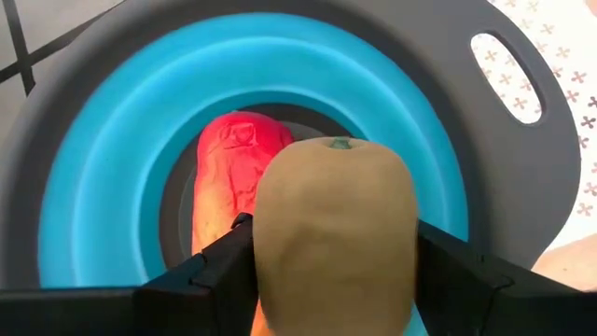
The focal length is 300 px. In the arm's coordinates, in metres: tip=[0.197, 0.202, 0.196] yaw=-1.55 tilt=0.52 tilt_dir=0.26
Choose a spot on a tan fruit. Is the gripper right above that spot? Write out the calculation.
Tan fruit: at (337, 232)
Going straight down, the gripper lands at: (328, 223)
Offset right in the image ≈ 0.004 m
Offset up in the image ≈ -0.002 m
Image right, in the arm's axes = (cos(yaw), sin(yaw)) = (cos(-1.55), sin(-1.55)) = (0.021, -1.000)
Image up, in the arm's axes = (-sin(yaw), cos(yaw)) = (1.000, 0.021)
Move = offset right × image right + offset up × image up = 0.004 × (0.021, -1.000) + (-0.002) × (1.000, 0.021) = (-0.002, -0.004) m
Goal = tip + move = (0.197, 0.202) + (-0.002, -0.004) = (0.195, 0.198) m
Distance to move = √((-0.002)² + (-0.004)²) = 0.004 m
Lined up (within 0.02 m)? 0.004 < 0.02, so yes
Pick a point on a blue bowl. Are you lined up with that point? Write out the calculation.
Blue bowl: at (111, 187)
Going straight down, the gripper lands at: (328, 223)
Offset right in the image ≈ -0.116 m
Offset up in the image ≈ 0.018 m
Image right, in the arm's axes = (cos(yaw), sin(yaw)) = (cos(-1.55), sin(-1.55)) = (0.021, -1.000)
Image up, in the arm's axes = (-sin(yaw), cos(yaw)) = (1.000, 0.021)
Move = offset right × image right + offset up × image up = -0.116 × (0.021, -1.000) + 0.018 × (1.000, 0.021) = (0.016, 0.116) m
Goal = tip + move = (0.197, 0.202) + (0.016, 0.116) = (0.213, 0.318) m
Distance to move = √(0.016² + 0.116²) = 0.117 m
Lined up (within 0.02 m)? 0.117 ≥ 0.02, so no
